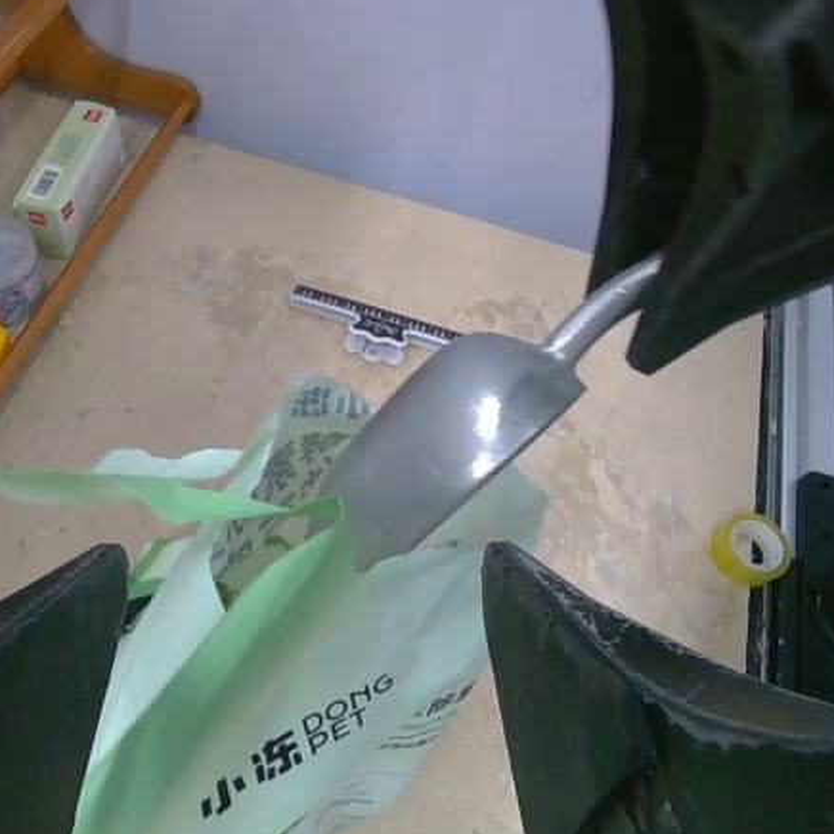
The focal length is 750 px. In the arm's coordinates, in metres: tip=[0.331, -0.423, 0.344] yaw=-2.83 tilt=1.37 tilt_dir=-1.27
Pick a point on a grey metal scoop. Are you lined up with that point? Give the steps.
Grey metal scoop: pixel (473, 408)
Where the gripper would land if lowered vertically: (300, 658)
Error right in the image ≈ 0.048 m
Error up in the image ≈ 0.061 m
Image right, in the arm's axes = (cos(yaw), sin(yaw)) = (cos(-2.83), sin(-2.83)) = (-0.952, -0.307)
Image up, in the arm's axes = (-sin(yaw), cos(yaw)) = (0.307, -0.952)
Move = error right * image right + error up * image up = 0.048 * (-0.952, -0.307) + 0.061 * (0.307, -0.952) = (-0.027, -0.073) m
Goal = tip + move = (0.331, -0.423) + (-0.027, -0.073) = (0.304, -0.496) m
Length of the move = sqrt((-0.027)^2 + (-0.073)^2) = 0.078 m
Lined up (within 0.02 m)? 0.078 >= 0.02, so no
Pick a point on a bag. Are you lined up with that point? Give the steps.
Bag: pixel (272, 720)
Where the gripper would land if lowered vertically: (300, 658)
Error right in the image ≈ -0.008 m
Error up in the image ≈ -0.015 m
Image right, in the arm's axes = (cos(yaw), sin(yaw)) = (cos(-2.83), sin(-2.83)) = (-0.952, -0.307)
Image up, in the arm's axes = (-sin(yaw), cos(yaw)) = (0.307, -0.952)
Move = error right * image right + error up * image up = -0.008 * (-0.952, -0.307) + (-0.015) * (0.307, -0.952) = (0.003, 0.017) m
Goal = tip + move = (0.331, -0.423) + (0.003, 0.017) = (0.334, -0.406) m
Length of the move = sqrt(0.003^2 + 0.017^2) = 0.017 m
Lined up (within 0.02 m)? 0.017 < 0.02, so yes
